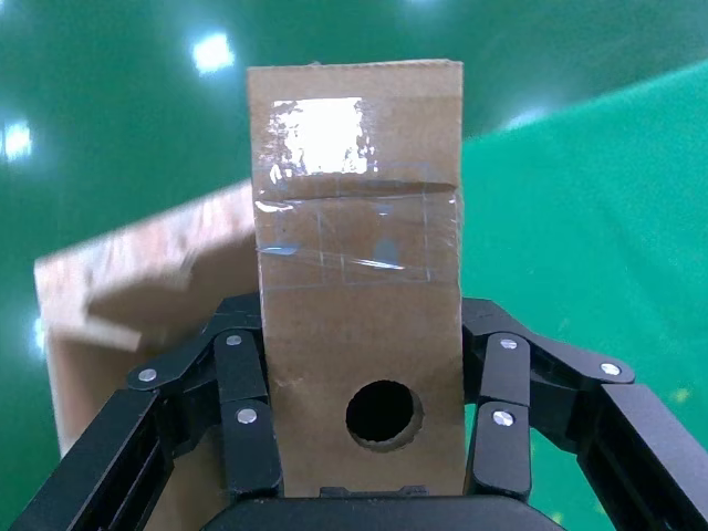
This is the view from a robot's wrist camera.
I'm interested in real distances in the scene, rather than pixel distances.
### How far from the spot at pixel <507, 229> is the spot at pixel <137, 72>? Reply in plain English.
It comes to 544 mm.

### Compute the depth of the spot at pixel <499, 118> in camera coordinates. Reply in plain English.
Looks like 615 mm.

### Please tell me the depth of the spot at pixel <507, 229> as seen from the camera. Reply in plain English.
Looks like 592 mm.

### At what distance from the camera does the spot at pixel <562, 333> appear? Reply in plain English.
Somewhere near 563 mm.

